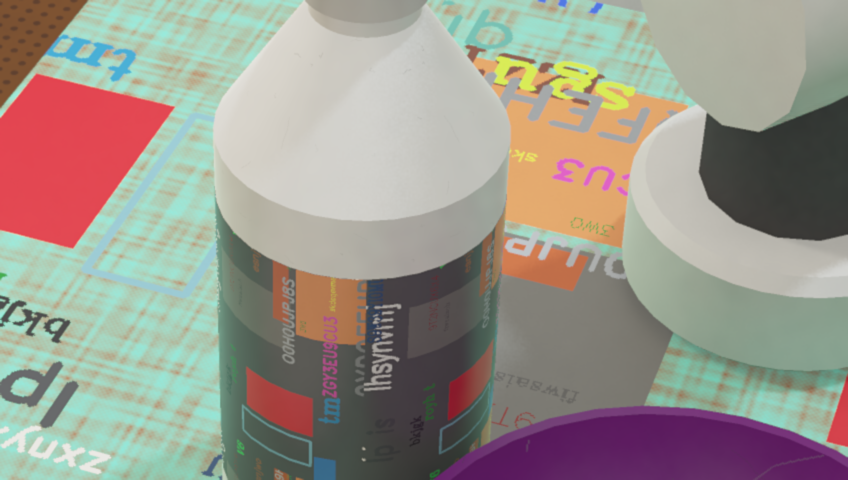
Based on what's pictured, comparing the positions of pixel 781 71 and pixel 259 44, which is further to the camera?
pixel 259 44

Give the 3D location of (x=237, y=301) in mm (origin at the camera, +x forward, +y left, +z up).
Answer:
(583, 44, -15)

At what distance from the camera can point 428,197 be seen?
551 mm

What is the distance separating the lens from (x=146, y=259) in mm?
721

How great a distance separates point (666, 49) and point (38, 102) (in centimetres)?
21.8

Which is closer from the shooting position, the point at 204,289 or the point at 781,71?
the point at 781,71

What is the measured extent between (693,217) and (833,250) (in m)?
0.040

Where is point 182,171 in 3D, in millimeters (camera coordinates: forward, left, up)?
(754, 74, 21)

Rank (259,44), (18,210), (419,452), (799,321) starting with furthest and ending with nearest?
(259,44) → (18,210) → (799,321) → (419,452)

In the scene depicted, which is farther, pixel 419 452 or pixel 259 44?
pixel 259 44

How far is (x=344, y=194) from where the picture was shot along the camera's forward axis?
1.795ft

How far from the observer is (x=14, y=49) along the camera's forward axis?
1942 mm

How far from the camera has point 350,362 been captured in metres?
0.575

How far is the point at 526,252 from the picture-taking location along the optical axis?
72.9 centimetres

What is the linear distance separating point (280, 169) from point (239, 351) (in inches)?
2.39

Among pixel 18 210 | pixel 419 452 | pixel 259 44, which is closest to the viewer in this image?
pixel 419 452

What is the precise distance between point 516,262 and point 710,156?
71 mm

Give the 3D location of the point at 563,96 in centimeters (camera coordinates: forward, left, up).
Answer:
(79.0, -4.5, 4.6)

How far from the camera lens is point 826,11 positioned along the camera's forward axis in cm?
61.3

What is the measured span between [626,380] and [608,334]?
0.020m

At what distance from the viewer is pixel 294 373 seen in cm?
58.1

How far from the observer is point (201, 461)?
25.89 inches

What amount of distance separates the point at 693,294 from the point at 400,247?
15.4cm
